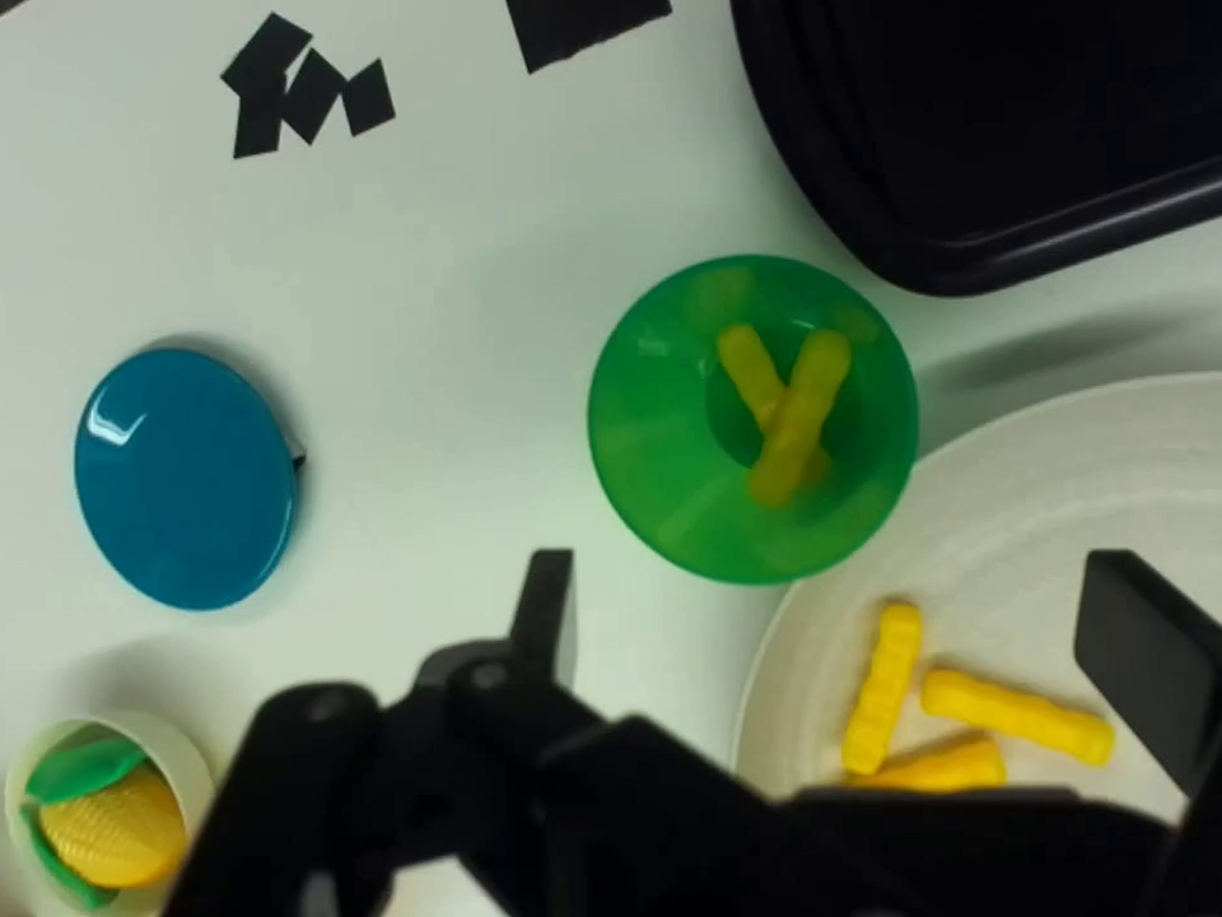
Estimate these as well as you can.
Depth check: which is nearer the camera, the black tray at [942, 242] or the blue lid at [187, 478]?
The black tray

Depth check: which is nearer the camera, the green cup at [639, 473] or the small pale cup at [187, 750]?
The green cup

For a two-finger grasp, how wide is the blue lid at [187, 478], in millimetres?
About 98 mm

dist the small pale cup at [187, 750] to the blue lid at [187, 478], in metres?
About 0.103 m

